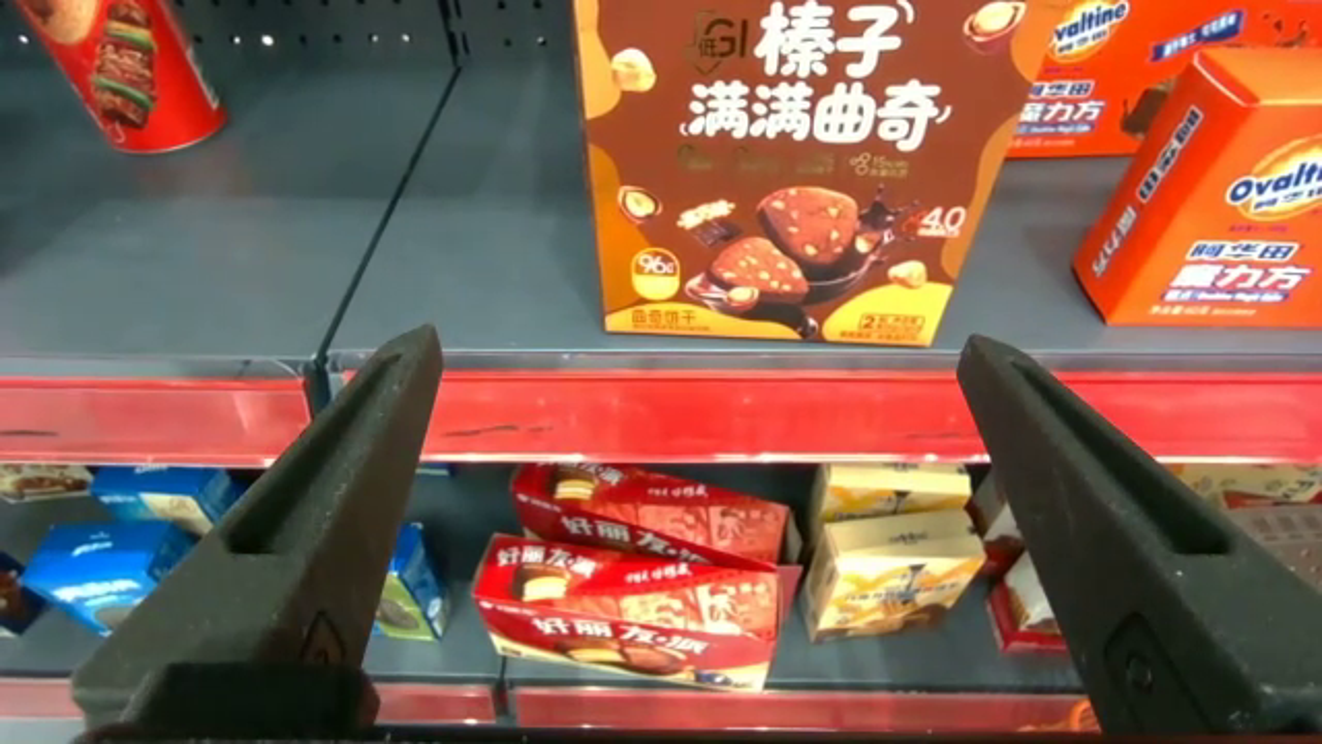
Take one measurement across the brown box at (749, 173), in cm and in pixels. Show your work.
True size ≈ 13.1 cm
Edges: (587, 173), (998, 173)
Size in pixels = 998 - 587 = 411 px
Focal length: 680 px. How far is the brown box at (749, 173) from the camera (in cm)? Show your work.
Distance = focal length × true size / size in pixels = 680 × 13.1 / 411 = 21.7 cm
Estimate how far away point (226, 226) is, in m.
0.354
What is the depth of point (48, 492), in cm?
67.1
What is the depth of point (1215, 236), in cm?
24.8
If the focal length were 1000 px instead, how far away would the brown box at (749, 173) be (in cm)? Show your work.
Distance = focal length × true size / size in pixels = 1000 × 13.1 / 411 = 31.9 cm
